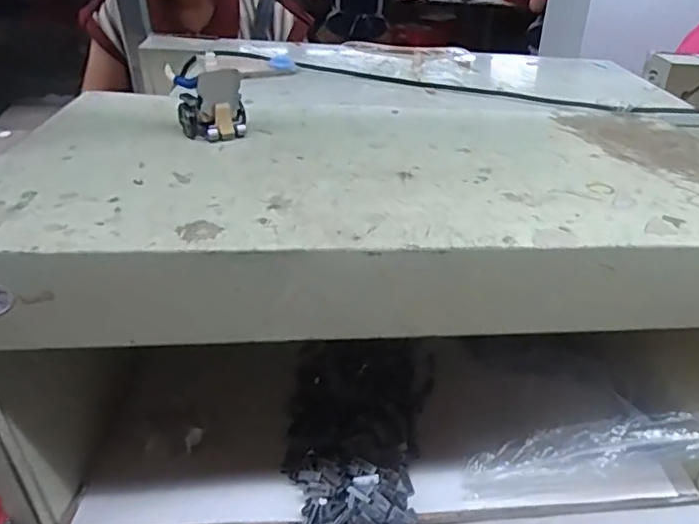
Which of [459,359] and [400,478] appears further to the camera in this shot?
[459,359]

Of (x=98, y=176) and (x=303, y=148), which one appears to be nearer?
(x=98, y=176)

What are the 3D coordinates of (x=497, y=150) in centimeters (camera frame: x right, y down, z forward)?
(12.8, -9.6, 46.5)

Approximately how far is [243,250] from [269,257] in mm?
15

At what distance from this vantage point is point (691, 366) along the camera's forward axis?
468mm

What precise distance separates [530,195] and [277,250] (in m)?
0.18

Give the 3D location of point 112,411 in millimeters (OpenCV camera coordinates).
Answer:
(-213, 138, 554)

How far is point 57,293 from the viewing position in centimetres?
33.9

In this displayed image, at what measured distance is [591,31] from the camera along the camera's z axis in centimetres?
186.8

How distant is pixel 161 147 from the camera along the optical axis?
0.46 meters

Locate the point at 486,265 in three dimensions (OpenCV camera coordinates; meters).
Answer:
(0.085, 0.002, 0.335)

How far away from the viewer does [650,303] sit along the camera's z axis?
35.1 cm

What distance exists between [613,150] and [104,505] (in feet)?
1.74

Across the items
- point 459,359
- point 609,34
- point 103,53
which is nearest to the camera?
point 459,359

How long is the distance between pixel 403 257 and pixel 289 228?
72mm

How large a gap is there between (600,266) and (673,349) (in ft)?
0.72

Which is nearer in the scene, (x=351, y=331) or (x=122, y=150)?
(x=351, y=331)

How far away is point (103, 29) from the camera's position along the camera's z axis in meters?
1.17

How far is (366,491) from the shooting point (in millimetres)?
474

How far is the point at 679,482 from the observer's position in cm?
48.7

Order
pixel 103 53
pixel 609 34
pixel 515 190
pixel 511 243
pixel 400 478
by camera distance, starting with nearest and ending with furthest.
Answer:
pixel 511 243 → pixel 515 190 → pixel 400 478 → pixel 103 53 → pixel 609 34

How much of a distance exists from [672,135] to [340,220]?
0.38 metres

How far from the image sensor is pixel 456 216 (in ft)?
1.19
